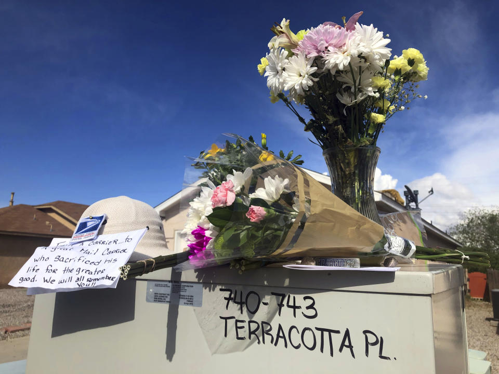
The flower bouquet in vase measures 39 cm across.
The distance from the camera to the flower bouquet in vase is 78 cm.
